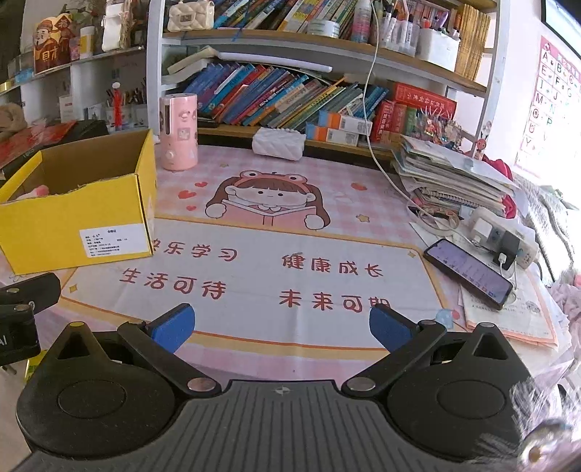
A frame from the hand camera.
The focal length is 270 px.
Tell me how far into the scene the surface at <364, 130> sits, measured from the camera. Estimated at 65.7 cm.
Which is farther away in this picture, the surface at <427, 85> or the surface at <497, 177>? The surface at <427, 85> is further away.
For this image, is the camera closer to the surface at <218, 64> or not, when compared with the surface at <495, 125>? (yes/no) Yes.
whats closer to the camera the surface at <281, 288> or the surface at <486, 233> That would be the surface at <281, 288>.
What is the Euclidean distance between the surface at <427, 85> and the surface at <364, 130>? Straight line: 40.5 cm.
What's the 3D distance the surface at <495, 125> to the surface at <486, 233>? Best guess: 77.3 cm.
